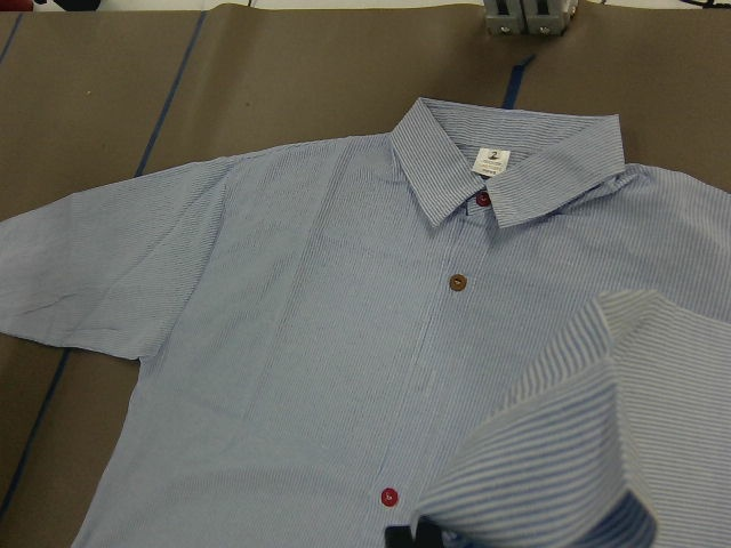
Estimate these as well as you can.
What distance separates the surface at [552, 82] from the camera? Answer: around 43.7cm
Which is the closer of the two, the surface at [699, 494] or the surface at [304, 523]? Answer: the surface at [699, 494]
Seen from the camera, which is farther off, the surface at [378, 164] or the surface at [690, 180]? Answer: the surface at [378, 164]
Okay, how far behind the surface at [311, 508] does the surface at [189, 187] sit? Answer: around 15.6cm
If you stretched a string from the surface at [699, 494] straight to the surface at [690, 180], how long would it be? Answer: around 21.4cm
